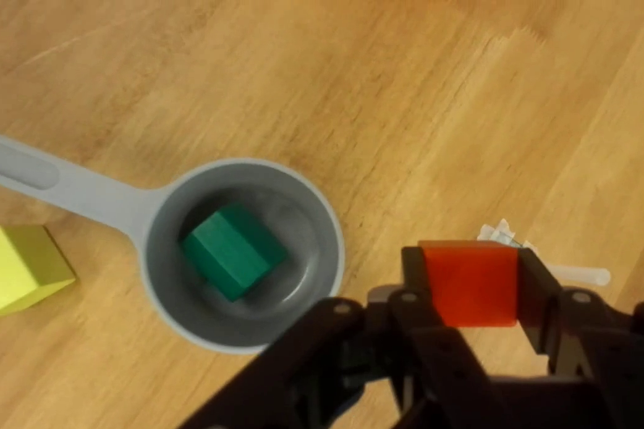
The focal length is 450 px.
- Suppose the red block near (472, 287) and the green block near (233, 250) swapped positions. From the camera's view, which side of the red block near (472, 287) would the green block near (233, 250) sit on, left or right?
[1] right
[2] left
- [1]
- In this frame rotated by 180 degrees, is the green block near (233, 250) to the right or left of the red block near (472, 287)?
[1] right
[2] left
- [1]
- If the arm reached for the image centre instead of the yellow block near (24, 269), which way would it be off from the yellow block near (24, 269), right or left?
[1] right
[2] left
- [1]
